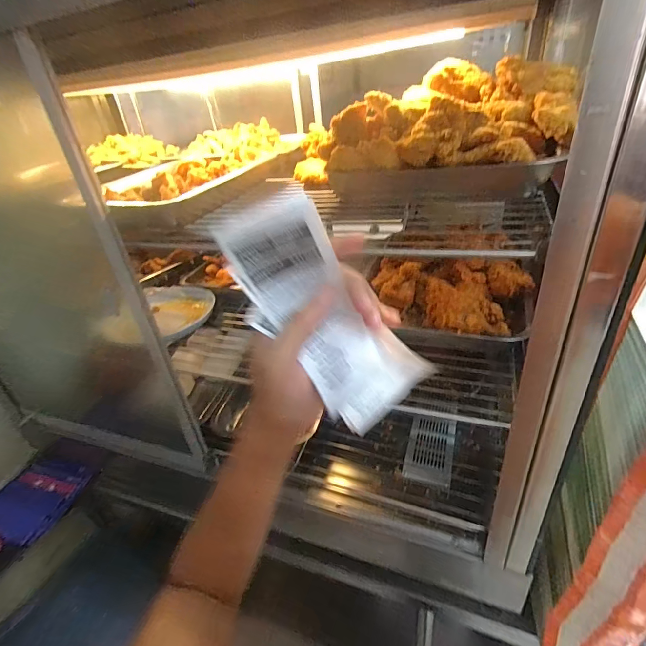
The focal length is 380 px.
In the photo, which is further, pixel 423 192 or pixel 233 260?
pixel 423 192

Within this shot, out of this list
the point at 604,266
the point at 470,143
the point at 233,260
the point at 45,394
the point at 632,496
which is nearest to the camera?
the point at 233,260

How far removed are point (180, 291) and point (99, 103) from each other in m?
0.671

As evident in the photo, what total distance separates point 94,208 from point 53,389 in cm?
60.3

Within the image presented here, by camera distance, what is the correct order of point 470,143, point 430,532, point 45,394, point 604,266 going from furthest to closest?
point 45,394 > point 430,532 > point 470,143 > point 604,266

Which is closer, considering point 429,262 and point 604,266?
point 604,266

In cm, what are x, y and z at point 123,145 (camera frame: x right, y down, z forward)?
(-44.7, -39.9, 83.4)

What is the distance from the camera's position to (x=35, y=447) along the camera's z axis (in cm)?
85.9

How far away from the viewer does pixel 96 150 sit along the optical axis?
86.6cm

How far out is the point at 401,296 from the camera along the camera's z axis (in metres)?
0.647

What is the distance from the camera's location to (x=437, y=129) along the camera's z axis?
0.413 meters

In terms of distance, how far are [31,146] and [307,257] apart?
3.290 ft

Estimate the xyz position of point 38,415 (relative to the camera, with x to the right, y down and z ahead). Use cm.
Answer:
(-62.5, 20.4, 83.1)

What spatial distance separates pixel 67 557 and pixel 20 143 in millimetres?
1003

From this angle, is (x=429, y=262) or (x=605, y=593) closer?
(x=605, y=593)

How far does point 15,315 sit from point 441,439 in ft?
3.038

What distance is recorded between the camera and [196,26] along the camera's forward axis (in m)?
0.624

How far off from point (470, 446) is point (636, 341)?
1.299ft

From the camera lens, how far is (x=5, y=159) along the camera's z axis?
32.23 inches

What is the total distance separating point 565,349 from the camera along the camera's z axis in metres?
0.328

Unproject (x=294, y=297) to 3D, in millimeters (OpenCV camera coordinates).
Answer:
(-18, -16, 243)

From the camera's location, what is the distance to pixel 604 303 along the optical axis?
29.7 centimetres

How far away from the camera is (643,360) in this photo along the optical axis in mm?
332
